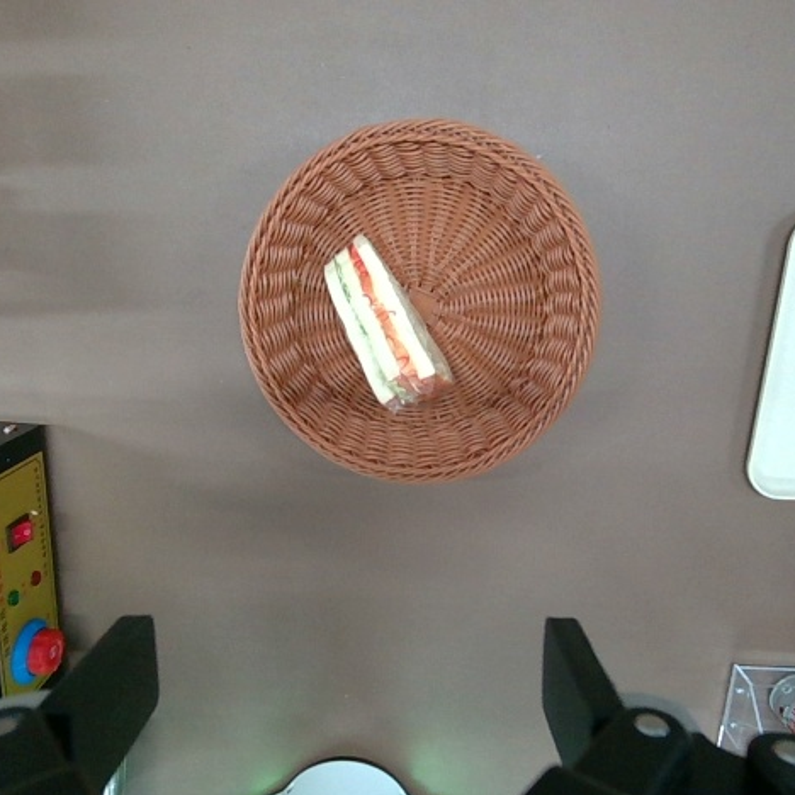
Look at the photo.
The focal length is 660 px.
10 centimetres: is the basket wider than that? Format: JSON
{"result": true}
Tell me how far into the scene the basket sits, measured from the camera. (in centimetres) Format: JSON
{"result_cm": 56.0}
